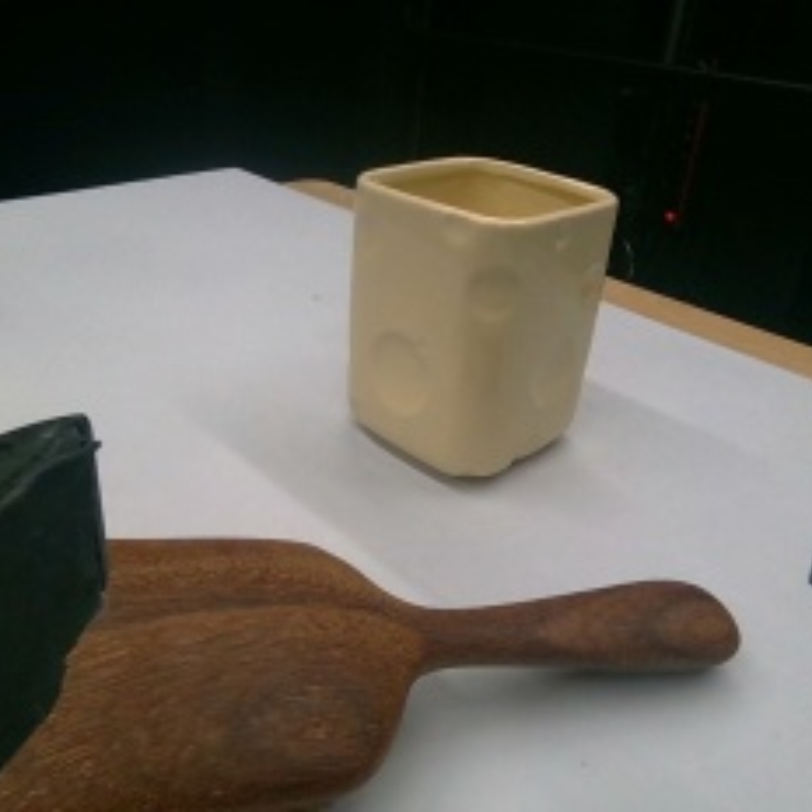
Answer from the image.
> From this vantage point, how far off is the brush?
around 175 mm
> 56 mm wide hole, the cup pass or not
no
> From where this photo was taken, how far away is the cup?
around 265 mm
